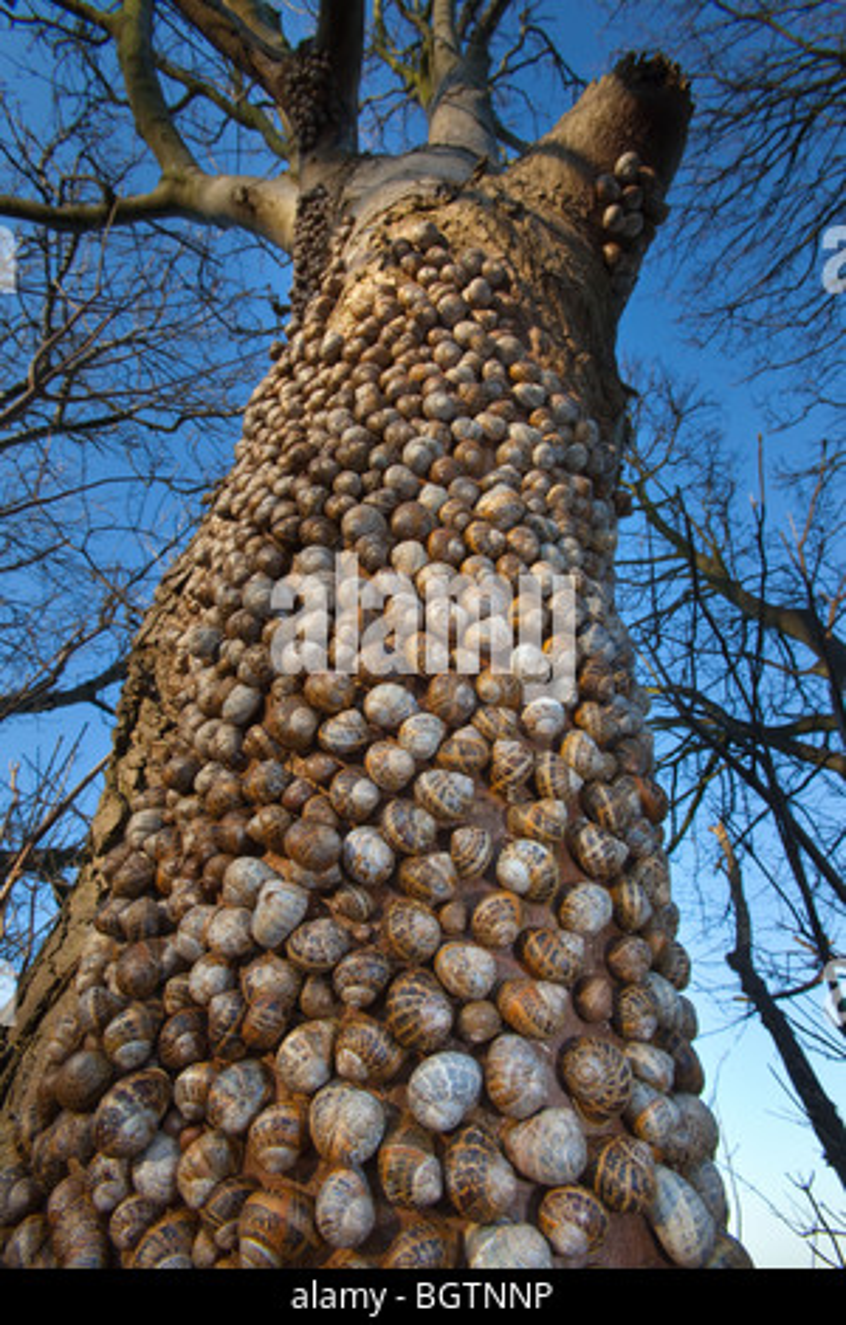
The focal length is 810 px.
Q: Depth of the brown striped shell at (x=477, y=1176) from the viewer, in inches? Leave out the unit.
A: 10
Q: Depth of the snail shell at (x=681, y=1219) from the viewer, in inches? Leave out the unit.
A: 10
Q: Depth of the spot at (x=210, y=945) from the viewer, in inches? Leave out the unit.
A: 12
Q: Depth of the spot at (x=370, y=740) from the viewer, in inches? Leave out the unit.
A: 13
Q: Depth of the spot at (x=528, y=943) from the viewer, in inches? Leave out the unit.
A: 12
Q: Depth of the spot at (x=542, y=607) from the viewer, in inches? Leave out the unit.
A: 15
